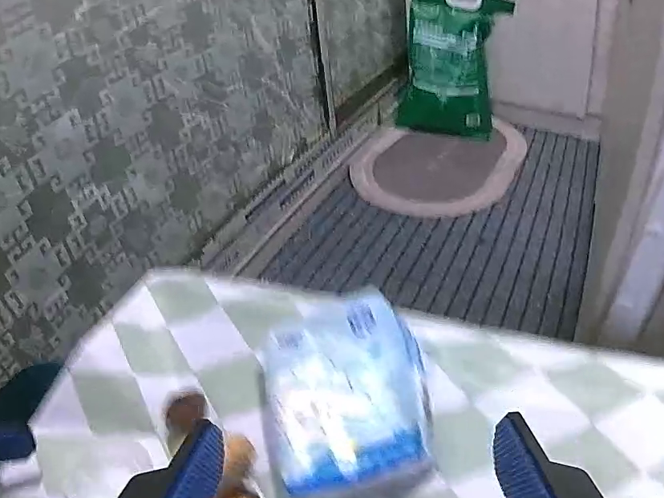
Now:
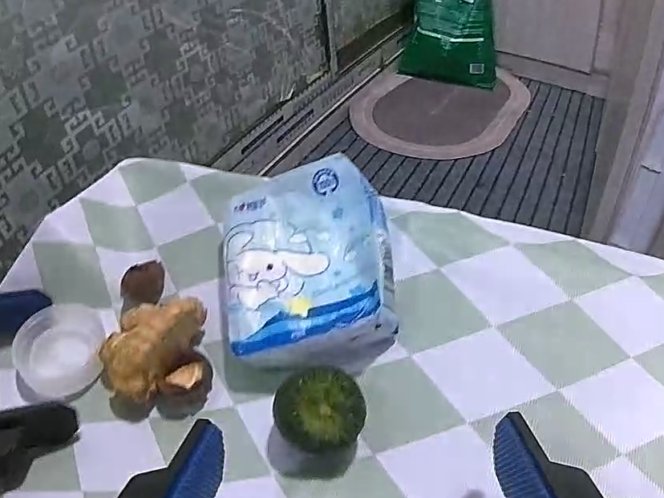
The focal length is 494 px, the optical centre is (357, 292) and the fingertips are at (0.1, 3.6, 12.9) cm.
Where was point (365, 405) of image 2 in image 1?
out of view
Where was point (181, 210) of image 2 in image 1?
[215, 334]
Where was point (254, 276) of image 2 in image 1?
[299, 414]
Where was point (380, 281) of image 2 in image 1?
[421, 424]
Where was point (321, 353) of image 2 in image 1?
[370, 490]
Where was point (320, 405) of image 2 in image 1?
out of view
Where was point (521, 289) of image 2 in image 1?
[546, 415]
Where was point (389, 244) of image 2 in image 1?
[426, 383]
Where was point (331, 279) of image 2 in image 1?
[375, 421]
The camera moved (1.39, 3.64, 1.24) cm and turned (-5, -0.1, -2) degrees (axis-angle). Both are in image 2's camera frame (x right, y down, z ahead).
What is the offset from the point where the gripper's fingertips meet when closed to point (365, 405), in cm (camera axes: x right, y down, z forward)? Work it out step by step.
Same point in image 1: out of view, so can't triangulate
Depth ~ 14.0 cm
Right of the camera = (x - centre x) * depth / focal length = (365 - 357) * 14.0 / 494 = 0.2 cm
Down from the camera = (y - centre y) * depth / focal length = (405 - 292) * 14.0 / 494 = 3.2 cm
From the fingertips = (right, down, depth) - fingertips = (0.2, 3.2, 14.0) - (0.1, 3.6, 12.9) = (0.1, -0.4, 1.1) cm
Would the fingertips close on that exact spot? maybe
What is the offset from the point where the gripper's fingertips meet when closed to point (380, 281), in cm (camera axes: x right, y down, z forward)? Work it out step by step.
Same point in image 1: (421, 424)
Lens distortion: small
Without the rotation = (421, 424) rotated by (5, 0.1, 2) degrees = (417, 381)
Parallax in y = 381 - 281 = 100 px
Pixels from centre = 381 - 292 = 89 px
Depth = (focal length * move down - pixels from centre * move ahead) / parallax = (494 * 3.64 - 89 * 1.24) / 100 = (1798.16 - 110.36) / 100 = 1687.8 / 100 = 16.9 cm
Right of the camera = (x - centre x) * depth / focal length = (380 - 357) * 16.9 / 494 = 0.8 cm
Down from the camera = (y - centre y) * depth / focal length = (281 - 292) * 16.9 / 494 = -0.4 cm
From the fingertips = (right, down, depth) - fingertips = (0.8, -0.4, 16.9) - (0.1, 3.6, 12.9) = (0.7, -4.0, 4.0) cm
Would the fingertips close on that exact spot? no
